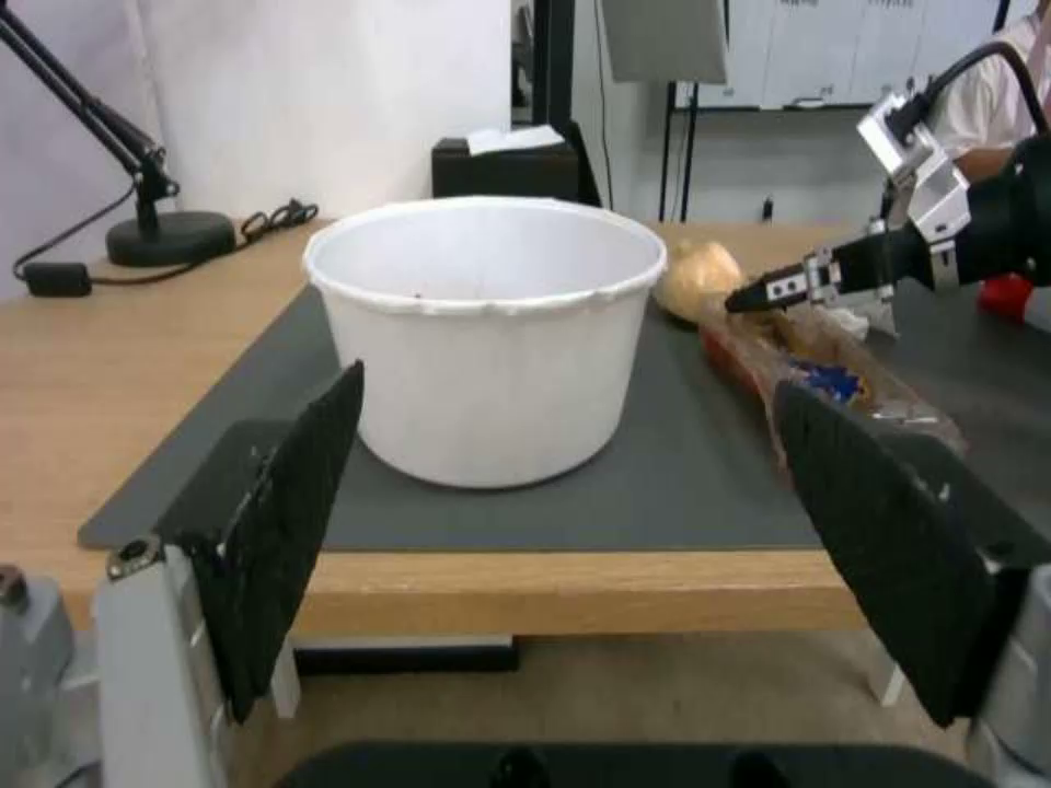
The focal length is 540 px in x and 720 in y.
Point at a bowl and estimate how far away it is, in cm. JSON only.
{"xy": [487, 328], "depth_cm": 26.9}
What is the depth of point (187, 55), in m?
0.787
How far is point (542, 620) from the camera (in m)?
0.281
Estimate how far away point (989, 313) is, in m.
0.539
